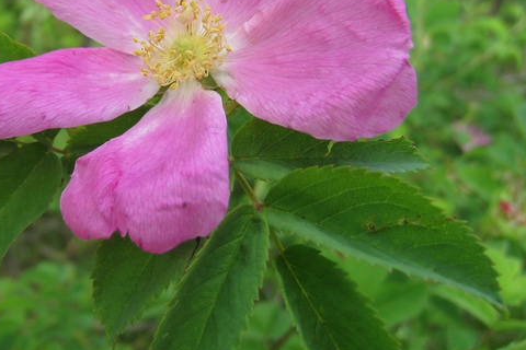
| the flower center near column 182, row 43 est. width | 1.1 centimeters. |
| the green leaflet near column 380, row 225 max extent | 2.5 centimeters. |
